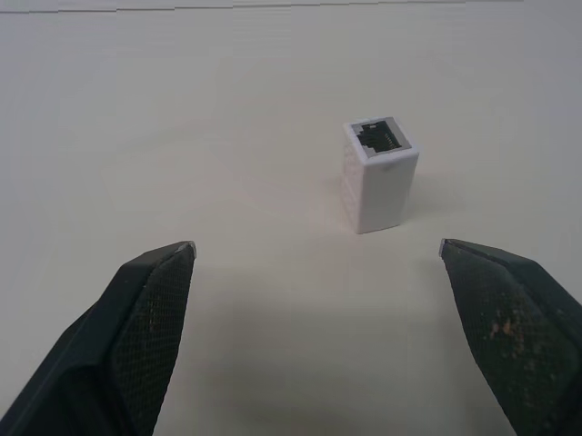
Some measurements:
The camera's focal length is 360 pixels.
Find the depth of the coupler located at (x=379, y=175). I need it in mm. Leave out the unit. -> 110
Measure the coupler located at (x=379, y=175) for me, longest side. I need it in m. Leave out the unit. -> 0.039
